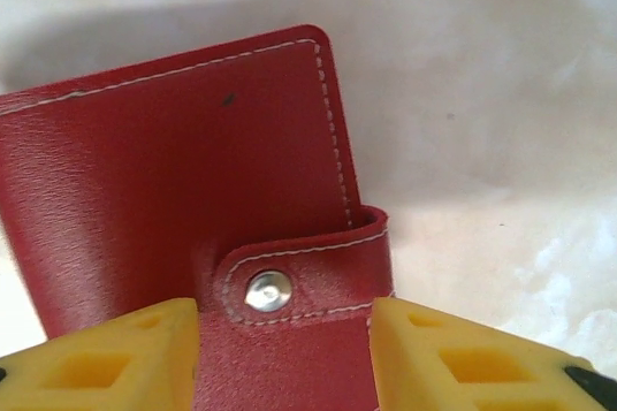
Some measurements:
Input: Could you tell me the side and height adjustment to line the gripper up with the silver snap stud?
Output: Left: 3 millimeters, up: 3 millimeters.
Input: How far are the fingers' ends from the small red folding wallet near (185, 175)?
1: 36 millimeters
2: 58 millimeters
3: 92 millimeters
4: 23 millimeters
Output: 1
Input: Along the line the hand is pointing, how far ahead of the fingertips does the silver snap stud lie?
Output: 5 millimeters.
